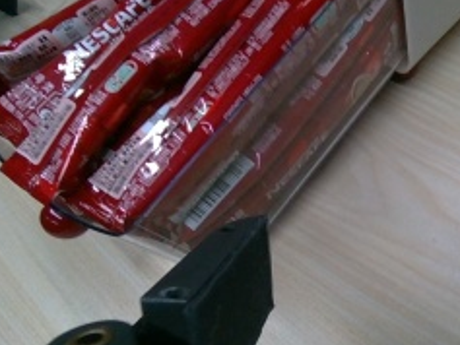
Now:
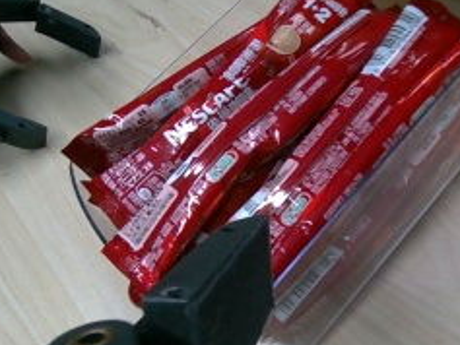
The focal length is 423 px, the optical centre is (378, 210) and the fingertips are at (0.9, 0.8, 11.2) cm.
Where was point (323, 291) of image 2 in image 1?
[237, 203]
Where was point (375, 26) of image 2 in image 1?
out of view
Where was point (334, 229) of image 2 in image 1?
[238, 132]
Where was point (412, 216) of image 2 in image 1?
[330, 135]
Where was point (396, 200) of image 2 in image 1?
[307, 112]
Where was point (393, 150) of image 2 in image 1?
[290, 51]
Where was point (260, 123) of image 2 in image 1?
[161, 35]
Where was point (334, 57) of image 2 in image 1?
out of view
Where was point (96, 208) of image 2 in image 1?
out of view
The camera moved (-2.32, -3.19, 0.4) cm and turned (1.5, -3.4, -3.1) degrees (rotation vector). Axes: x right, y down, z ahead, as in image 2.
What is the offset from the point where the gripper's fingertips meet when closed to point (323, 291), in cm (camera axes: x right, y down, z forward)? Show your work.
Match in image 1: (237, 203)
Lens distortion: small
With the camera's turn undone = (237, 203) rotated by (-1.5, 3.4, 3.1) degrees = (265, 207)
Parallax in y = 207 - 291 = -84 px
Pixels from centre = 207 - 210 = -3 px
Depth = (focal length × move down - pixels from centre × move ahead) / parallax = (423 × (-3.19) - (-3) × 0.4) / (-84) = (-1349.37 - (-1.2)) / (-84) = -1348.17 / (-84) = 16.0 cm
Right of the camera = (x - centre x) × depth / focal length = (323 - 378) × 16.0 / 423 = -2.1 cm
Down from the camera = (y - centre y) × depth / focal length = (291 - 210) × 16.0 / 423 = 3.1 cm
From the fingertips = (right, down, depth) - fingertips = (-2.1, 3.1, 16.0) - (0.9, 0.8, 11.2) = (-3.0, 2.3, 4.8) cm
Is that point where the fingertips would close? no
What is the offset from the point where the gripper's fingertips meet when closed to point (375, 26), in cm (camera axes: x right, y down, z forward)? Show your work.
Match in image 1: out of view, so can't triangulate
Depth by eye ≈ 17.3 cm
Right of the camera = (x - centre x) × depth / focal length = (375 - 378) × 17.3 / 423 = -0.1 cm
Down from the camera = (y - centre y) × depth / focal length = (26 - 210) × 17.3 / 423 = -7.5 cm
From the fingertips = (right, down, depth) - fingertips = (-0.1, -7.5, 17.3) - (0.9, 0.8, 11.2) = (-1.0, -8.3, 6.1) cm
Is that point where the fingertips would close? no
